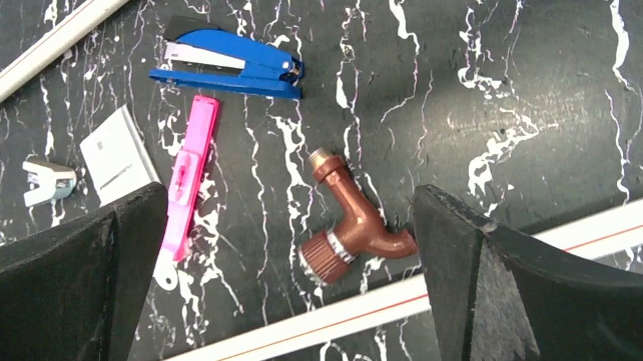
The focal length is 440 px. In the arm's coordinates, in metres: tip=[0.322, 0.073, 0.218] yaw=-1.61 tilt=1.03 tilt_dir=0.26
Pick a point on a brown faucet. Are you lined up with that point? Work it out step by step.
Brown faucet: at (354, 227)
Where the gripper would land if lowered straight down: (414, 184)
Gap right in the image ≈ -0.041 m
Gap up in the image ≈ -0.032 m
Image right, in the arm's axes = (cos(yaw), sin(yaw)) = (cos(-1.61), sin(-1.61)) = (-0.039, -0.999)
Image up, in the arm's axes = (-sin(yaw), cos(yaw)) = (0.999, -0.039)
Move = gap right × image right + gap up × image up = -0.041 × (-0.039, -0.999) + (-0.032) × (0.999, -0.039) = (-0.030, 0.042) m
Target = tip + move = (0.322, 0.073) + (-0.030, 0.042) = (0.292, 0.115) m
Distance to move = √((-0.030)² + 0.042²) = 0.052 m
Lined up (within 0.02 m)? 0.052 ≥ 0.02, so no
